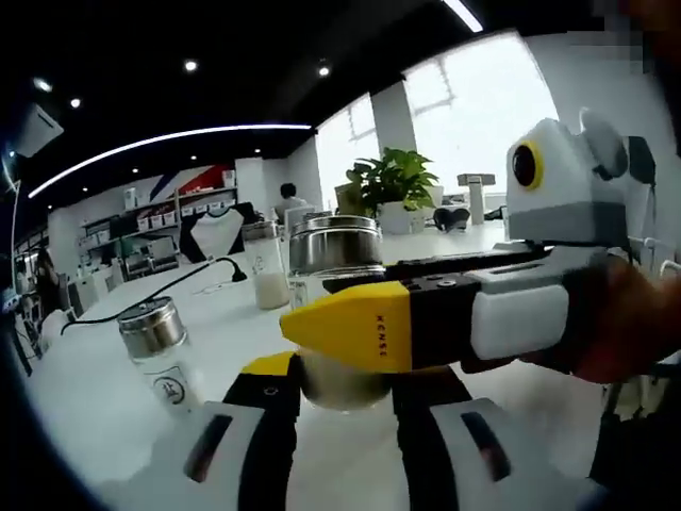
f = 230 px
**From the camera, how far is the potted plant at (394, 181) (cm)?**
approximately 85.7cm

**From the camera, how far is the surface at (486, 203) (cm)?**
approximately 191.6cm

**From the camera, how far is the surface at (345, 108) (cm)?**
approximately 318.1cm

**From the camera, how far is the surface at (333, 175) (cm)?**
approximately 394.5cm

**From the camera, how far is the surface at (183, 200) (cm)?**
approximately 381.1cm

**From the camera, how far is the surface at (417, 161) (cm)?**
approximately 82.8cm

